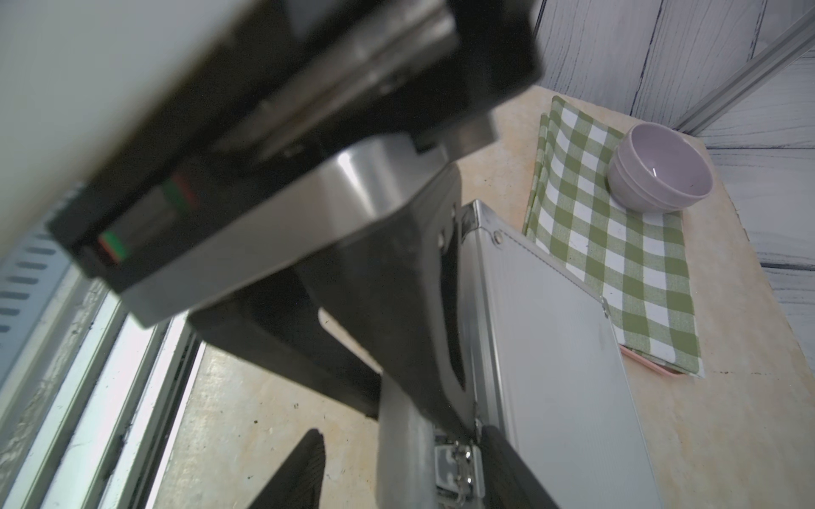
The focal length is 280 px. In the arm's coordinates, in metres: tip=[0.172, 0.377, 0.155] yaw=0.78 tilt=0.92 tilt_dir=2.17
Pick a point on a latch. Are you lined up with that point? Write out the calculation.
Latch: at (454, 466)
Spot straight below the gripper: (404, 433)
Offset right in the image ≈ 0.013 m
Offset up in the image ≈ -0.008 m
Image right, in the arm's axes = (cos(yaw), sin(yaw)) = (cos(0.78), sin(0.78)) = (0.711, 0.703)
Image up, in the arm's axes = (-sin(yaw), cos(yaw)) = (-0.703, 0.711)
Move = offset right × image right + offset up × image up = 0.013 × (0.711, 0.703) + (-0.008) × (-0.703, 0.711) = (0.015, 0.003) m
Target = tip + move = (0.172, 0.377) + (0.015, 0.003) = (0.187, 0.380) m
Distance to move = √(0.015² + 0.003²) = 0.015 m
Lined up (within 0.02 m)? 0.015 < 0.02, so yes
